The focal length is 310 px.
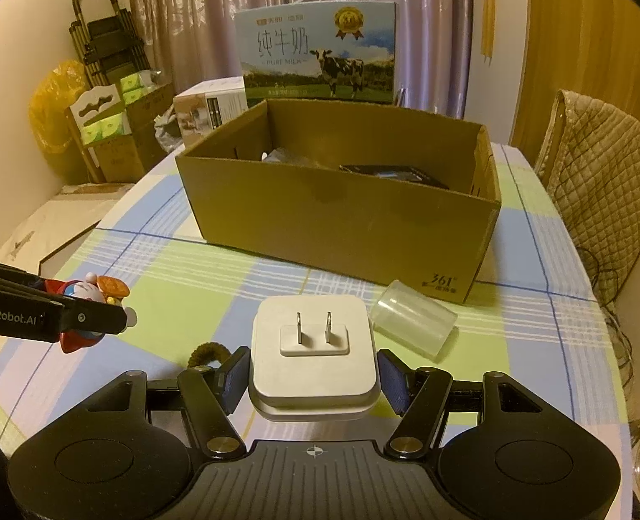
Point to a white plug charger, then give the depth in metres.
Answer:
(313, 358), 0.116 metres

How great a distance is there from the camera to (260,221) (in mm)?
329

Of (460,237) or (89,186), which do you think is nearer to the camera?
(460,237)

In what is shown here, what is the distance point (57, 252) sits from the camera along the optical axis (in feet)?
2.282

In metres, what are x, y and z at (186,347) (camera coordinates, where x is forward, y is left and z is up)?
(0.282, 0.133, -0.085)

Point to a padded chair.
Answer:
(595,171)

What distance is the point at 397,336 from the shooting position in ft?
0.899

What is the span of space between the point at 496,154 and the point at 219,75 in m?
1.533

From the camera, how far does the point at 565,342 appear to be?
0.252 metres

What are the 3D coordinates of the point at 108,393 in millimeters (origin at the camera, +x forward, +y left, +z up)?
(66, 59, -36)

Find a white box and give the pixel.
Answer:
[209, 110]

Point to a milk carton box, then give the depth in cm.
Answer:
(319, 54), 43.4 cm

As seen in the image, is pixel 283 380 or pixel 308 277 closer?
pixel 283 380

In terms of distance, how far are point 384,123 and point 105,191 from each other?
1281 millimetres

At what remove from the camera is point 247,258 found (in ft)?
1.222

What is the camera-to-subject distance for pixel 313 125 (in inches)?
17.62

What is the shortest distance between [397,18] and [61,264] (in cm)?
99.9

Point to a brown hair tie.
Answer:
(206,352)

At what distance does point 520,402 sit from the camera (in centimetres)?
6.8

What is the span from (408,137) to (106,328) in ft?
1.362

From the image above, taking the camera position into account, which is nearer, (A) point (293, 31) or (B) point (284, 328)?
(B) point (284, 328)

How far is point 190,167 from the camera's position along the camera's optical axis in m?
0.312

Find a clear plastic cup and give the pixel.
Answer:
[413, 321]
